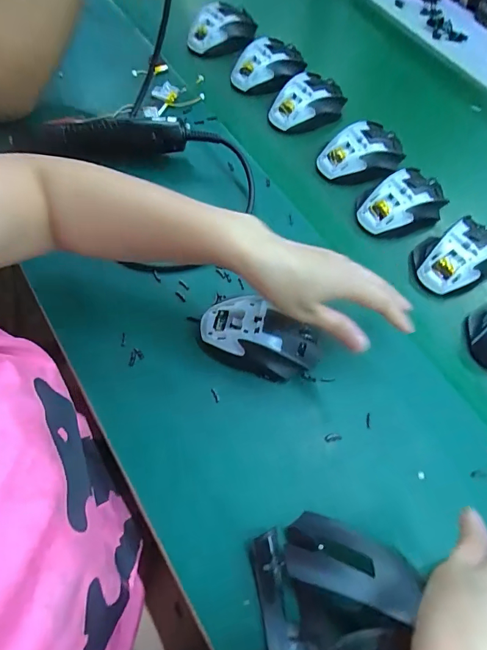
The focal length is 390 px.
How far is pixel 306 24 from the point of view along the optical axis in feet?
2.238

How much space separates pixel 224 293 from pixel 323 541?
244 mm

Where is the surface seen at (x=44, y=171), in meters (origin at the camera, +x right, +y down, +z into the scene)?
(-0.149, -0.115, 0.295)

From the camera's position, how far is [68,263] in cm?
42.1

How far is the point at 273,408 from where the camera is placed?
0.366 metres

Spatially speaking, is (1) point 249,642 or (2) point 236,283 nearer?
(1) point 249,642

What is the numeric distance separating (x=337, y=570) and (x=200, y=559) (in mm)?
108

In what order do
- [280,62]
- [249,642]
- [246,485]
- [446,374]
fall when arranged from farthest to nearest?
1. [280,62]
2. [446,374]
3. [246,485]
4. [249,642]

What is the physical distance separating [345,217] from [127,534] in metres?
0.404

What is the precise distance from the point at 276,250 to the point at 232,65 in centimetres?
42.6

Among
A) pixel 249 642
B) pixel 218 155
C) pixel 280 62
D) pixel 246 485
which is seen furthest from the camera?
pixel 280 62

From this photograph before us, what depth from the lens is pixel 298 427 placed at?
1.185ft

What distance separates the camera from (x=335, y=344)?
38.1 cm

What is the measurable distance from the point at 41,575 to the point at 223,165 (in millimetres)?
445

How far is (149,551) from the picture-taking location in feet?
1.270

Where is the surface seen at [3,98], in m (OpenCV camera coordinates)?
(-0.339, -0.321, 0.557)

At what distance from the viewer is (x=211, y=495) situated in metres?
0.342

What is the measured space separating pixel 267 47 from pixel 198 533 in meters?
0.623

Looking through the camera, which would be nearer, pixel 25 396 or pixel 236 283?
pixel 25 396

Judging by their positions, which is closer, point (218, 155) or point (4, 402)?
point (4, 402)

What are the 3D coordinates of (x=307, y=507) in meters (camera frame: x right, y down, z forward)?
(0.054, 0.154, 0.332)

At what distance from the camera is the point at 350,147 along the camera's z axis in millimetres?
489

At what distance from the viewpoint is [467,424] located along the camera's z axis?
1.214 ft
